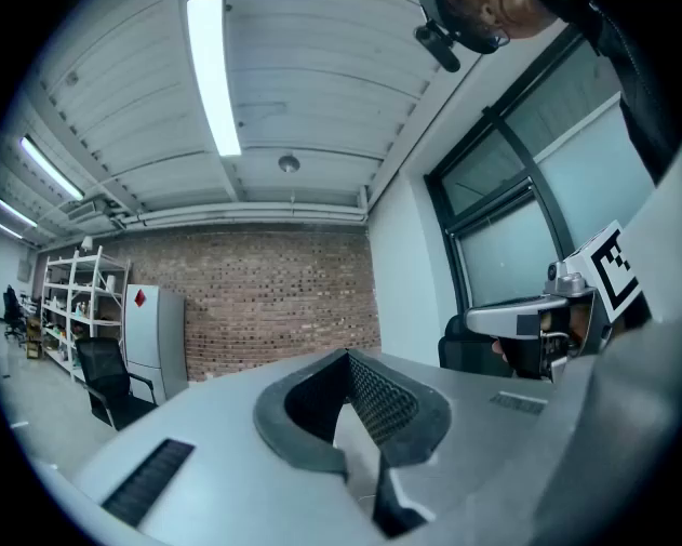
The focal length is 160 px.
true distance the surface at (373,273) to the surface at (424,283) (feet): 3.5
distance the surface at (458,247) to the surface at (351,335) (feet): 5.4
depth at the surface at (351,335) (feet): 6.9
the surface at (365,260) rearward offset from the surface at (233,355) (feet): 2.4
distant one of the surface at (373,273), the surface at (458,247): surface at (373,273)
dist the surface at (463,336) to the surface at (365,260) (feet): 5.7
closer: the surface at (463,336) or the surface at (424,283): surface at (463,336)
